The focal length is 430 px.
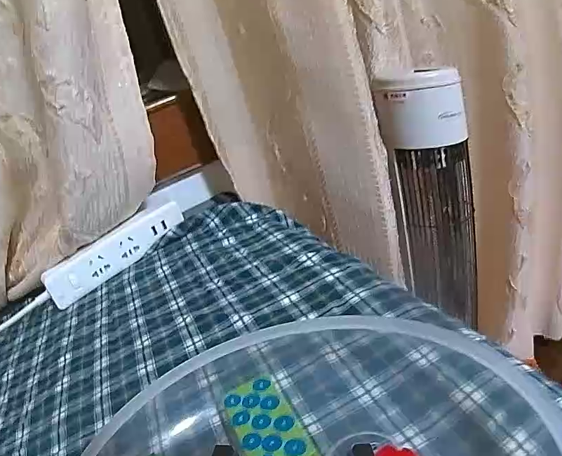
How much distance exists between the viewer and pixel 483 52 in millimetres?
651

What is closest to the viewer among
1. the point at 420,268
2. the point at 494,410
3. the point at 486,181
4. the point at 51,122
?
the point at 494,410

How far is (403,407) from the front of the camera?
192mm

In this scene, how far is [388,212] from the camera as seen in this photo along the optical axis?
0.543 meters

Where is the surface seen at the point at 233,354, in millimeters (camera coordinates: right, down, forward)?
(-25, 67, 223)

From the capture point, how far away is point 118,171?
1.475 feet

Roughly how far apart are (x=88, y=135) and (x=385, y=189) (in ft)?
1.145

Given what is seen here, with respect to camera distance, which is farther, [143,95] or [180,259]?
[143,95]

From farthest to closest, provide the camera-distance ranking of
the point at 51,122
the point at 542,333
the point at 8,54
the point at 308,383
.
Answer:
the point at 542,333 → the point at 8,54 → the point at 51,122 → the point at 308,383

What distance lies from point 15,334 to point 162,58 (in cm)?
40.8

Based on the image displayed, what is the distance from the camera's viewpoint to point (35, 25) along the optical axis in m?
0.362

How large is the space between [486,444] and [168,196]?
1.674 ft

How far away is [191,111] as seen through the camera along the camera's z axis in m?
0.587

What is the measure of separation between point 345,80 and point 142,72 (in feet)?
0.944

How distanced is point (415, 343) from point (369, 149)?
13.73 inches

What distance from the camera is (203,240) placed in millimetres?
487

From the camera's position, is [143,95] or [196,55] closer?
[196,55]

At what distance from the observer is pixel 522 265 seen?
2.514ft

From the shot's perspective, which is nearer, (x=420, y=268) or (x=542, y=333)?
(x=420, y=268)

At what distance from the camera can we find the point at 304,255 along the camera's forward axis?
36.3 centimetres

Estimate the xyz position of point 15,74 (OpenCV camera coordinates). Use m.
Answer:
(-0.332, -0.222, 0.458)

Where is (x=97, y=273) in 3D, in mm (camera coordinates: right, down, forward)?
(-211, 43, 468)

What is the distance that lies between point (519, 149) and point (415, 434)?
655 millimetres
